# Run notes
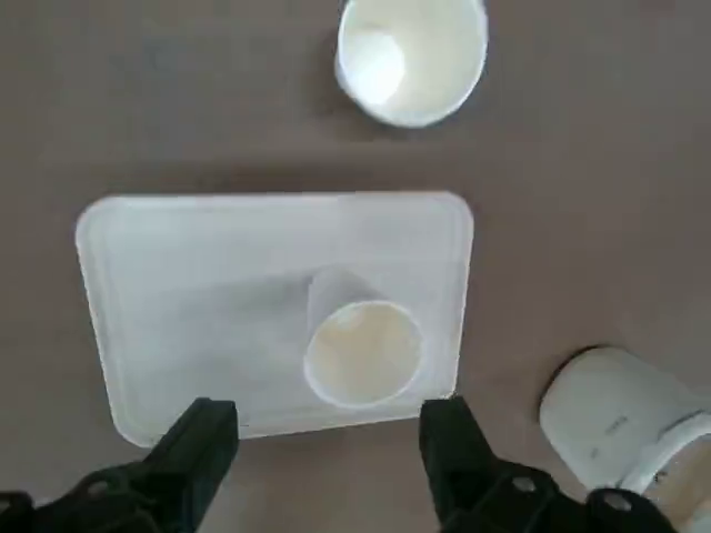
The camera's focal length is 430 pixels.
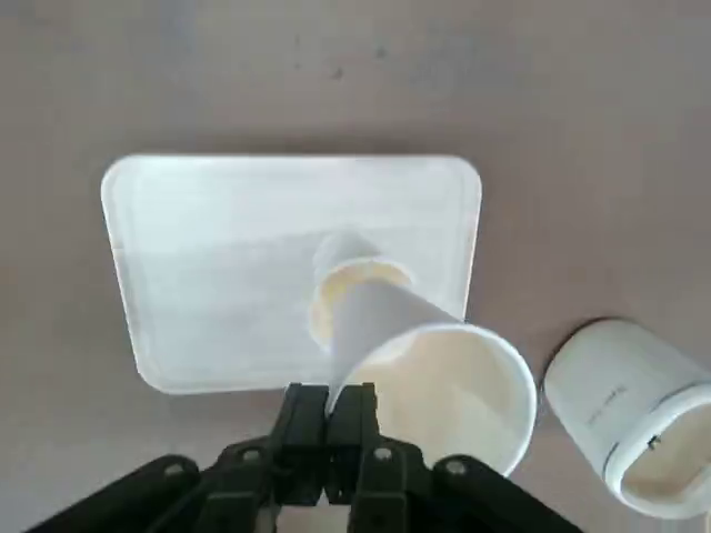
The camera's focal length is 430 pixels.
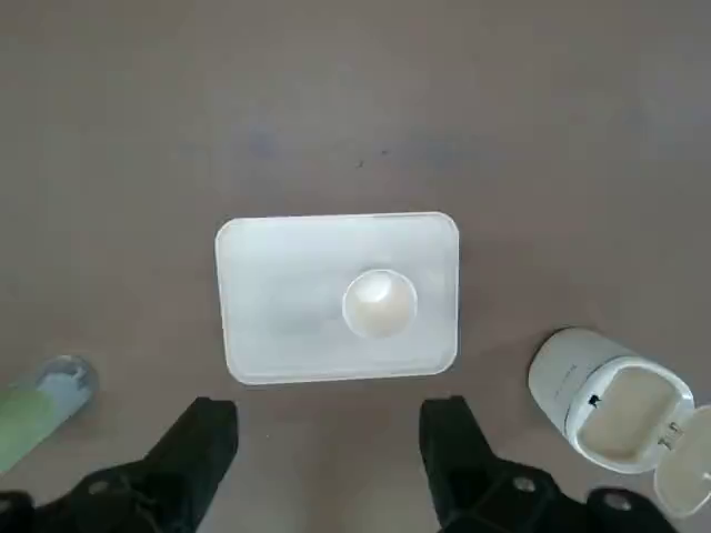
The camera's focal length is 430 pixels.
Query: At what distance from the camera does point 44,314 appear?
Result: Approximately 21 in.
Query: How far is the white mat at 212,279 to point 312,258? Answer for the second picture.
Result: About 3 in, straight-line.
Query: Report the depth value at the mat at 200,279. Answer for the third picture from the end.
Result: About 13 in from the camera.
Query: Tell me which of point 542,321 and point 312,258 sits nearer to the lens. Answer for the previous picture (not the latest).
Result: It's point 312,258.
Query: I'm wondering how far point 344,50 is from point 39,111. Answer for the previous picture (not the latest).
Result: 9 in or so.
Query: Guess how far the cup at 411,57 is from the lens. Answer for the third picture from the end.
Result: Its depth is about 12 in.
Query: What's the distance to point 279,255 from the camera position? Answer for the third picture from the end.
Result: Maybe 13 in.
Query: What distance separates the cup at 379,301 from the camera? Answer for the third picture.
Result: Roughly 22 in.
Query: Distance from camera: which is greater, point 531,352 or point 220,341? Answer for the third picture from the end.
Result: point 531,352
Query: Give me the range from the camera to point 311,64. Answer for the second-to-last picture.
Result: I'd estimate 13 in.
